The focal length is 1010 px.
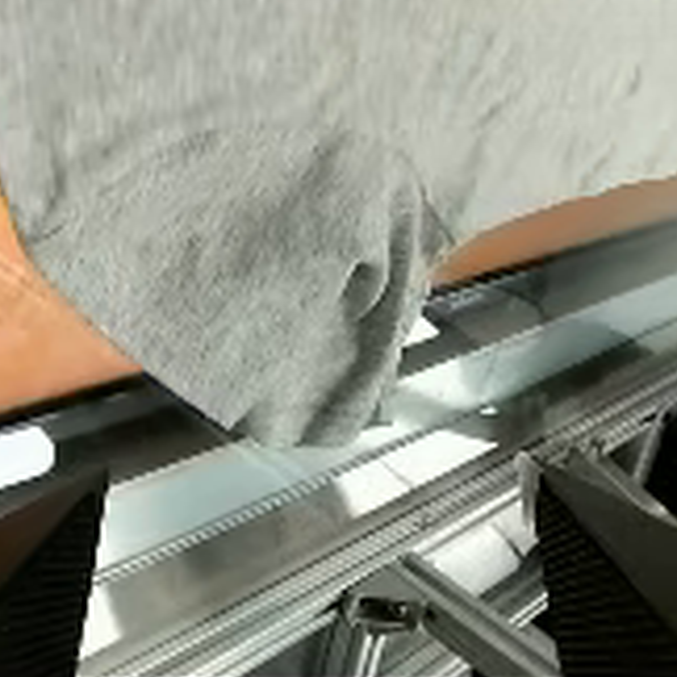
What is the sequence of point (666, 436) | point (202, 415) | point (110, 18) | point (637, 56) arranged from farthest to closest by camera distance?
point (666, 436) → point (637, 56) → point (202, 415) → point (110, 18)

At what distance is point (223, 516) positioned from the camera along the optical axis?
0.40 meters

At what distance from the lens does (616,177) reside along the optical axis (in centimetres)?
56.1

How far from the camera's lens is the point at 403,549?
0.50 metres

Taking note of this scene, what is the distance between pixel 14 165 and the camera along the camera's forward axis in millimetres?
271

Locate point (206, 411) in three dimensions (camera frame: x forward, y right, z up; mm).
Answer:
(375, -49, -27)

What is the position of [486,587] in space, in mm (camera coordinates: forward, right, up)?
(652, 96, -161)

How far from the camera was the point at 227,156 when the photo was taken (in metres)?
0.33

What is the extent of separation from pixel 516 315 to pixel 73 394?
26.8 cm

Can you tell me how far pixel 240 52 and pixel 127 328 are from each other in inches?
3.78

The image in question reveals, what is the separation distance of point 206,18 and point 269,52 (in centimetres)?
3.1

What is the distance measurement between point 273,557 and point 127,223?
0.652ft

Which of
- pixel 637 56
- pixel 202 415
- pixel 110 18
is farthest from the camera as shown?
pixel 637 56

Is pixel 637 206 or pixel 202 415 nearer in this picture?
pixel 202 415

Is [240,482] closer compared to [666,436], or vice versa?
[240,482]

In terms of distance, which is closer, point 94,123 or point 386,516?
point 94,123

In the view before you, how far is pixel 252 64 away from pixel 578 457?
1.204 feet

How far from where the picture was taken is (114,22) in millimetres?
274

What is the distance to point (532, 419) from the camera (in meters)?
0.60

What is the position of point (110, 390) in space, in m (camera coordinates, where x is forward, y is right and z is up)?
(0.348, -0.079, -0.018)

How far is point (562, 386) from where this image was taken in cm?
60.6

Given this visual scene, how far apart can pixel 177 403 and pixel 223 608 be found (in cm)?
11.3

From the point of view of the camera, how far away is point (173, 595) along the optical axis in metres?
0.40
